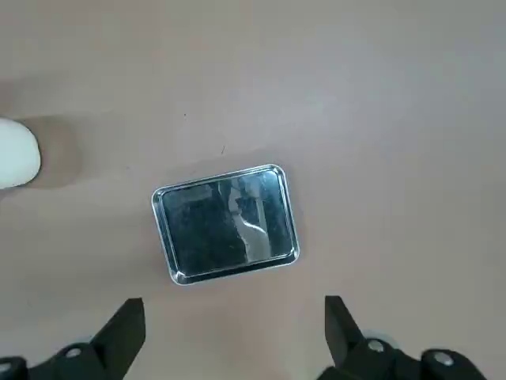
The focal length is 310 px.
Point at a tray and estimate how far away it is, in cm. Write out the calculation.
Location: (225, 222)
Opposite edges: (160, 238), (291, 211)
Size in pixels = sqrt((291 - 160)^2 + (238 - 211)^2) = 134 px
True size: about 26.7 cm
Depth = focal length * true size / size in pixels = 310 * 26.7 / 134 = 61.8 cm
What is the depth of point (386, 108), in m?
0.59
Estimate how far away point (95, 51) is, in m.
0.58
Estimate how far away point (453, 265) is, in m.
0.63
